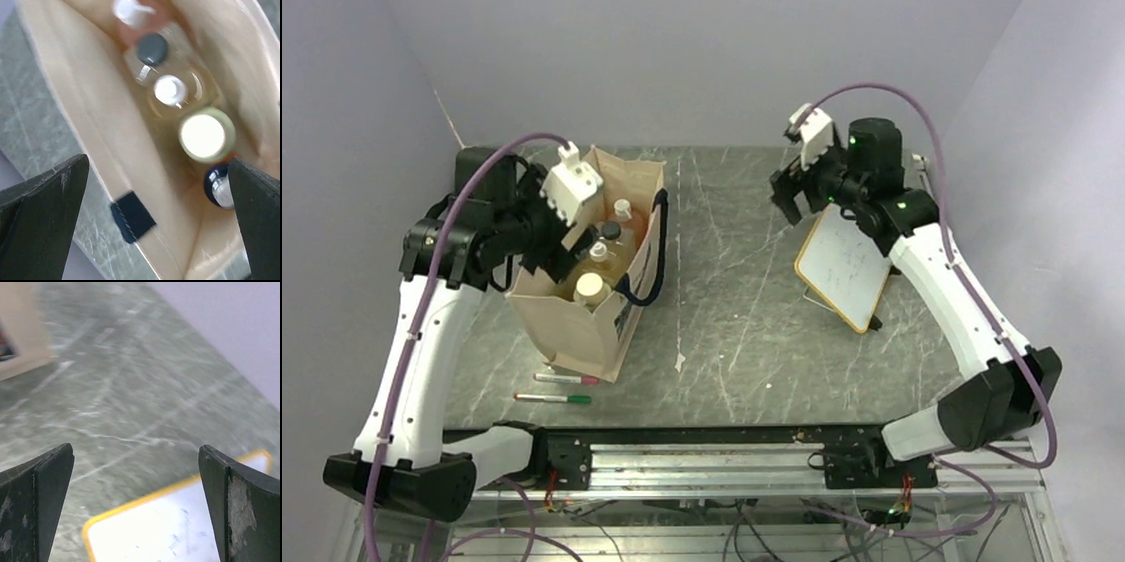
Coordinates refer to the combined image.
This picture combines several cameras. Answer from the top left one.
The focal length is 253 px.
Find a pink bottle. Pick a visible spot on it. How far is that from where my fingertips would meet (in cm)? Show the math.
Where the fingertips would meet: pixel (161, 160), depth: about 14.9 cm
Pink bottle: pixel (131, 11), depth: about 29.1 cm
Forward = object depth - fingertip depth = 29.1 - 14.9 = 14.2 cm
Right of the fingertips: about -3.4 cm
Down from the fingertips: about -15.5 cm
Distance = sqrt(forward^2 + right^2 + down^2) = sqrt(14.2^2 + (-3.4)^2 + (-15.5)^2) = 21.3 cm
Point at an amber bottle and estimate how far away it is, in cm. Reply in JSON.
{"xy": [170, 90], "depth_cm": 25.7}
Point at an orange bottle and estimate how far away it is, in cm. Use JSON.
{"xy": [218, 186], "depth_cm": 25.9}
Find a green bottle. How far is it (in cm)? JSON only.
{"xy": [205, 133], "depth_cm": 27.9}
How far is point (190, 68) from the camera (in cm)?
29.0
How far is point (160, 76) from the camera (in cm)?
29.0
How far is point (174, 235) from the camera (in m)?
0.235
